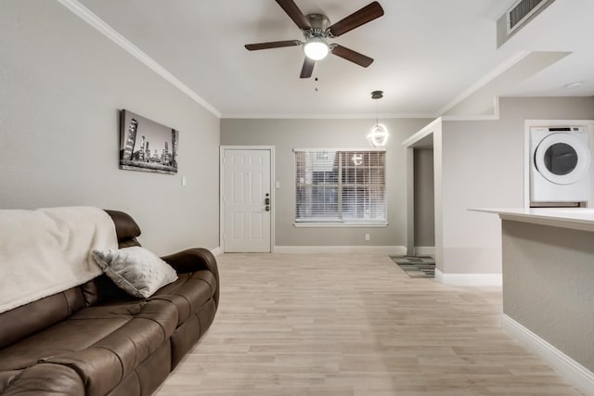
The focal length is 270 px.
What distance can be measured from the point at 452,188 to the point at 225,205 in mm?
3847

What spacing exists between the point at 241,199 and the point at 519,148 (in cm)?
434

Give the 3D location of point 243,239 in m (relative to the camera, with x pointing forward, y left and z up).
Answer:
(5.28, 1.04, -0.82)

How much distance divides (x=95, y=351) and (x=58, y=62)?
6.94ft

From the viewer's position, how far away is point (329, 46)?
2389 millimetres

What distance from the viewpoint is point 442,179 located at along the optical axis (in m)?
3.40

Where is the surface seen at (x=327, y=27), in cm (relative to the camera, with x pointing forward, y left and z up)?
(241, -27, 153)

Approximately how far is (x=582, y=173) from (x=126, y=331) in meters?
4.79

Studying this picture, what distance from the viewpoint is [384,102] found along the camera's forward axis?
453 centimetres

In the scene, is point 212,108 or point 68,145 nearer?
point 68,145

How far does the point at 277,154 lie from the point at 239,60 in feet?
7.43

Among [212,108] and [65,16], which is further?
[212,108]

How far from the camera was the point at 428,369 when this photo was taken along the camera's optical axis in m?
1.75

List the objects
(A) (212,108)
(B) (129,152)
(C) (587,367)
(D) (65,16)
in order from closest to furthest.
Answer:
(C) (587,367) → (D) (65,16) → (B) (129,152) → (A) (212,108)

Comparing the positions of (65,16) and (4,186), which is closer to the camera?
(4,186)

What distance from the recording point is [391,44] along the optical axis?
109 inches

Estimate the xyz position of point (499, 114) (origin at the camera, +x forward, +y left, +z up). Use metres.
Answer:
(3.37, -2.53, 1.04)

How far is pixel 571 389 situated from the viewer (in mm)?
1567

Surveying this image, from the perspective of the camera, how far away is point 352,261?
4520mm

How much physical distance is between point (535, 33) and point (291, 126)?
371cm

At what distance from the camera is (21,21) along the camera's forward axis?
178cm

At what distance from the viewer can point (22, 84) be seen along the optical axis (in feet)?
5.87

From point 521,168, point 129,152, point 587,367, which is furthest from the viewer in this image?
point 521,168
